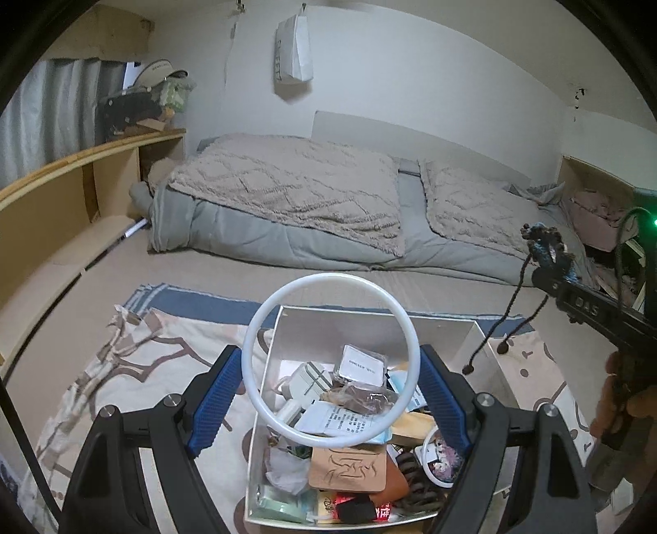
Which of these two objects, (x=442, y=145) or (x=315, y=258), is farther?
(x=442, y=145)

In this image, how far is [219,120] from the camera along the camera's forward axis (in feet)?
2.646

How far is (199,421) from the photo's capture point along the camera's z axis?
2.47 inches

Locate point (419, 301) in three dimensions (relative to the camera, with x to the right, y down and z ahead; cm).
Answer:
(22.6, 4.8, 58.7)

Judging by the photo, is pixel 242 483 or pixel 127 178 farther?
pixel 127 178

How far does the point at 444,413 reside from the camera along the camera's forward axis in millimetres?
73

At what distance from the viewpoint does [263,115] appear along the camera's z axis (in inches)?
31.95

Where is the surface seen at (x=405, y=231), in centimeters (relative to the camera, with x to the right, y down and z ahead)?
(22.9, -14.5, 69.7)

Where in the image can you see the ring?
[331, 362]

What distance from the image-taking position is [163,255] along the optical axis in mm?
569

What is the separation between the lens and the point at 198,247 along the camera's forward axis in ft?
1.986

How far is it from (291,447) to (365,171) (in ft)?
2.486

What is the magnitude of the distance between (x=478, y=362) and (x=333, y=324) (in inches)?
9.01

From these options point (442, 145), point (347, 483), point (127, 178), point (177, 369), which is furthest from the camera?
point (442, 145)

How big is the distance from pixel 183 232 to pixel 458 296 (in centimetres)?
74.6

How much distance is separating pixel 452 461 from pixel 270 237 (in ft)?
1.933

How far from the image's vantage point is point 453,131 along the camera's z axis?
33.17 inches

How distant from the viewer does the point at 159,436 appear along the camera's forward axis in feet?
0.165
